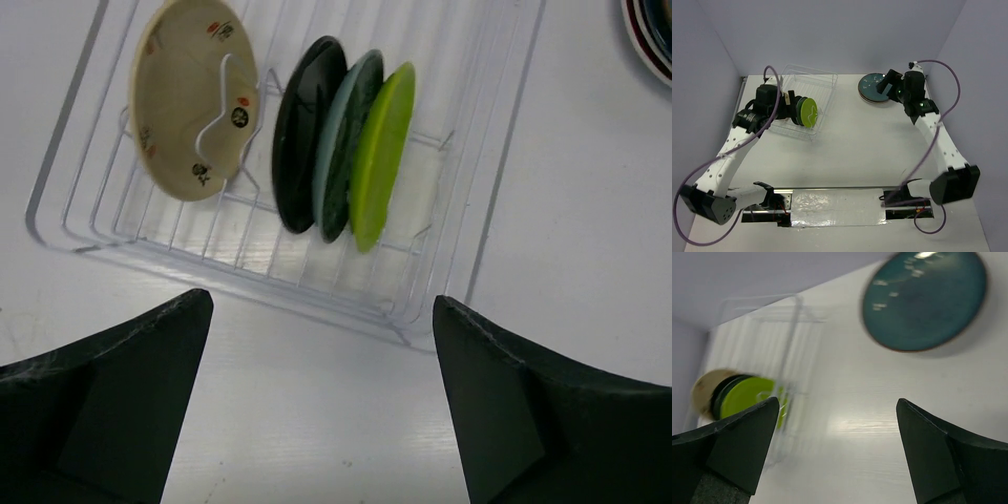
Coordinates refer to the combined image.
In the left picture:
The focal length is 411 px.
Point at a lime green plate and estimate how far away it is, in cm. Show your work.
Position in the image: (380, 152)
Opposite edges: (356, 245), (401, 65)
Size in the image = √((401 − 356)² + (245 − 65)²) = 186 px
Real size ≈ 13.0 cm
Depth = focal length × real size / size in the image = 411 × 13.0 / 186 = 28.7 cm
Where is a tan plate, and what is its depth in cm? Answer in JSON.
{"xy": [194, 100], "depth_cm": 31.7}
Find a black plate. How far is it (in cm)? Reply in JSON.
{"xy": [304, 137], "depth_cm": 27.6}
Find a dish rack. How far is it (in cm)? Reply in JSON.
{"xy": [445, 210], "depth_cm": 40.6}
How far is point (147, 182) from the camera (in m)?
0.380
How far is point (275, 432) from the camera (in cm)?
38.3
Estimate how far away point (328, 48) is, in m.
0.282
